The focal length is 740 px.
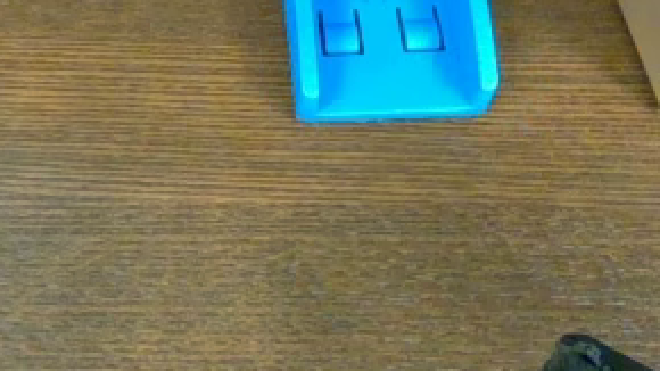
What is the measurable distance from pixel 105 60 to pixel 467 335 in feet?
0.401

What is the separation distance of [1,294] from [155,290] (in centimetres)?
3.9

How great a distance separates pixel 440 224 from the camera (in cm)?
20.2

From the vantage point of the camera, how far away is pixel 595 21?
0.769 ft

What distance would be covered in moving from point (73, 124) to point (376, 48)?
87 millimetres

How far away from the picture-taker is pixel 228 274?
0.189 m

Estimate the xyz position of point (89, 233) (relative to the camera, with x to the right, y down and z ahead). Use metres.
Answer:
(-0.063, 0.013, 0.187)

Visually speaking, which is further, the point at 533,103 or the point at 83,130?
the point at 533,103

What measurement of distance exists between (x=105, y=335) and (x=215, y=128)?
63 mm

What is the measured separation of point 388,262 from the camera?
7.71 inches

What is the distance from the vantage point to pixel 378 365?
18.6 centimetres

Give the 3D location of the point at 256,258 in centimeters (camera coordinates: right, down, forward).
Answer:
(-2.0, 1.8, 19.1)

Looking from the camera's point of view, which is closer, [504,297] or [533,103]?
[504,297]

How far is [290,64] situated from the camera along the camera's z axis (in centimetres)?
21.4

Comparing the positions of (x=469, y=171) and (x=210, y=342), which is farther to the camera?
(x=469, y=171)

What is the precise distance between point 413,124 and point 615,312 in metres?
0.067

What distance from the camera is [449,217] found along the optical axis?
0.203 m

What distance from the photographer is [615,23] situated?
0.770ft

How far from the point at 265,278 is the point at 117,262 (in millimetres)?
38

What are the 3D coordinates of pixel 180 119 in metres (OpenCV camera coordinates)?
(-0.042, -0.018, 0.203)

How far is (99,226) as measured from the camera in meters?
0.188
